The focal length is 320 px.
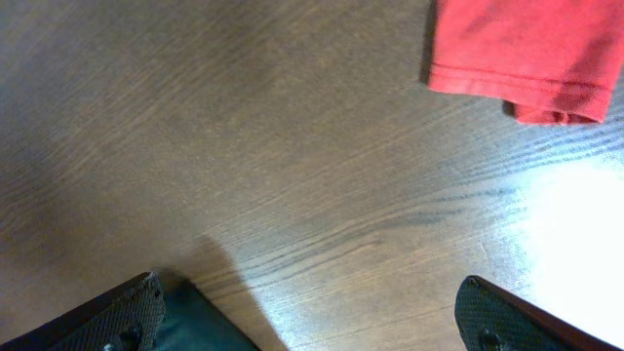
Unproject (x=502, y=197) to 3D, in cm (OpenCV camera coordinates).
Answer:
(13.3, 1.6, 21.6)

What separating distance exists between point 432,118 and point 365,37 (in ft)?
0.23

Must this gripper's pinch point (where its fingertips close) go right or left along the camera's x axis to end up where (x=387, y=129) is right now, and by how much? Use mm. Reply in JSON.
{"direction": "right", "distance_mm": 55}

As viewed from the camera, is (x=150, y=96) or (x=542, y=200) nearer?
(x=542, y=200)

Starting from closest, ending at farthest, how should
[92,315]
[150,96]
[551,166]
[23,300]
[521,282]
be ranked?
[92,315]
[551,166]
[521,282]
[150,96]
[23,300]

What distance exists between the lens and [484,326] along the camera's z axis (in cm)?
8.1

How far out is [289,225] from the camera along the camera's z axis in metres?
0.26

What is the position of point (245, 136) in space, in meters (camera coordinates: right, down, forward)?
(-0.050, -0.029, 0.246)

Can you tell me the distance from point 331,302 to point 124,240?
211mm

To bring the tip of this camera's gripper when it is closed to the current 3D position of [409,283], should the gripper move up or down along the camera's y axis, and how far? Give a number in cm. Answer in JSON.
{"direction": "down", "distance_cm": 5.2}

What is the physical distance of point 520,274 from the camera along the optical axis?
229mm

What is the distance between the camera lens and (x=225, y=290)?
30.0 centimetres

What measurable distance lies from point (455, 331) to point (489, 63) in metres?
0.21

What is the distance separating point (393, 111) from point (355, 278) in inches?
5.48

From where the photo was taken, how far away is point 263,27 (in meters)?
0.22

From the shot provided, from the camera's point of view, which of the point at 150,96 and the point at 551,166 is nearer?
the point at 551,166

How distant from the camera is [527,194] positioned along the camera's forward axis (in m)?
0.21

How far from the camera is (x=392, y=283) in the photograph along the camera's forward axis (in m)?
0.26

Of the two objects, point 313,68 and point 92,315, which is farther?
point 313,68

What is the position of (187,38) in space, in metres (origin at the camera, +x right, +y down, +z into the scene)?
(-0.090, -0.100, 0.232)

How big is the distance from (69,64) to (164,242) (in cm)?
17.3

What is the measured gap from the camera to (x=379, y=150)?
0.23 metres

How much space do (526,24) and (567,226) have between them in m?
0.14

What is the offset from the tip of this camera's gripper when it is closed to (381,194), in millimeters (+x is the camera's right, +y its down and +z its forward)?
(54, -20, 140)

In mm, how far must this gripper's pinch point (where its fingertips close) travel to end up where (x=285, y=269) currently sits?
190

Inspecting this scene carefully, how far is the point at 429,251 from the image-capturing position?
9.46 inches

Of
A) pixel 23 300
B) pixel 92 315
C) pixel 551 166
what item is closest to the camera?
pixel 92 315
